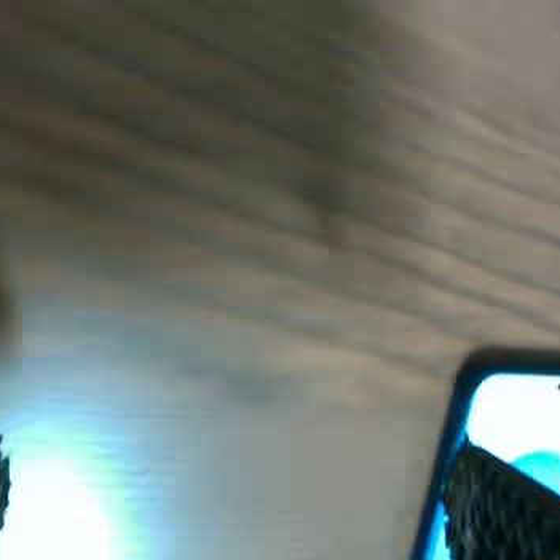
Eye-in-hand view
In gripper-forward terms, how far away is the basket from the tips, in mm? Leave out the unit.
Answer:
not in the image
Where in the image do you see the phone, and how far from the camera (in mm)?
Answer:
x=544, y=429, 168 mm
